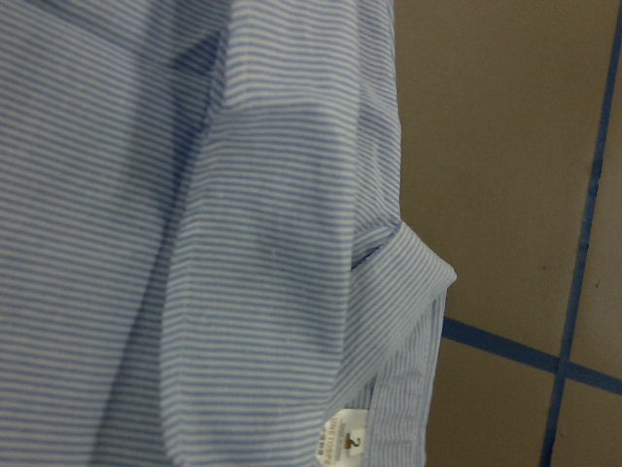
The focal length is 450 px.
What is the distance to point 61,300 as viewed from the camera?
13.3 cm

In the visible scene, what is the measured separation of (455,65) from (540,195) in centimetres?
9.2

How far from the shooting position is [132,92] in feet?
0.481

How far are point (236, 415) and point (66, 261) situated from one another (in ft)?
0.234

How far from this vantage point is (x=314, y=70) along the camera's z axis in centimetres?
16.9

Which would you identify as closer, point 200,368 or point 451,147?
point 200,368

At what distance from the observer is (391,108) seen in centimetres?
19.8

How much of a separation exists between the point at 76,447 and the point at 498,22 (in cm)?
27.2

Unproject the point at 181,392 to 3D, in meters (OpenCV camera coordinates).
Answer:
(-0.042, 0.051, 0.143)

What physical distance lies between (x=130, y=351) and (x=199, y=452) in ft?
0.127

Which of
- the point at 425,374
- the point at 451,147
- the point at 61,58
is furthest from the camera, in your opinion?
the point at 451,147

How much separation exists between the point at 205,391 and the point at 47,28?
12.1 cm

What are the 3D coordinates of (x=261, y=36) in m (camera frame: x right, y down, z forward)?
(-0.018, -0.070, 0.161)

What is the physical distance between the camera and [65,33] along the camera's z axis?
13.7 cm

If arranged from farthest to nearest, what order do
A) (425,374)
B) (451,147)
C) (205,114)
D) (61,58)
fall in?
(451,147) > (425,374) > (205,114) > (61,58)

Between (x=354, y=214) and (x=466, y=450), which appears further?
(x=466, y=450)

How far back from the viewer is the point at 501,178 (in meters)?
0.242

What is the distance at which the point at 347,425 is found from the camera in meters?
0.182

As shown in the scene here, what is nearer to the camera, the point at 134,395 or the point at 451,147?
the point at 134,395

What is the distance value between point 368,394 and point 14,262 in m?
0.137

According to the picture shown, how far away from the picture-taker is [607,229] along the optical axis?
0.293 m

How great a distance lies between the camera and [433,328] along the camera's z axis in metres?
0.205

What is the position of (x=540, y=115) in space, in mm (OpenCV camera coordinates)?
(134, -68, 262)
